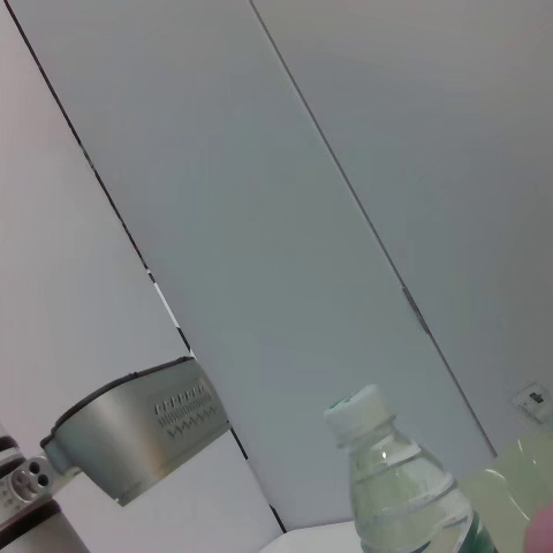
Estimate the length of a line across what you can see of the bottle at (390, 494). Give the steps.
Actual size ≈ 5.2 cm
Edge pixels: (354, 517), (441, 462)
Size in pixels = √((441 − 354)² + (517 − 462)²) = 103 px
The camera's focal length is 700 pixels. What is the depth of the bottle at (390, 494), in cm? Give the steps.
Depth = focal length × actual size ÷ size in pixels = 700 × 5.2 ÷ 103 = 35.3 cm
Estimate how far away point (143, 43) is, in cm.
78.0
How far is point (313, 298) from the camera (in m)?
0.73
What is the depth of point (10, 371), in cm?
80.6
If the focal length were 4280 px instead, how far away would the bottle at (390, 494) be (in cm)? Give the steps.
Depth = focal length × actual size ÷ size in pixels = 4280 × 5.2 ÷ 103 = 216.1 cm
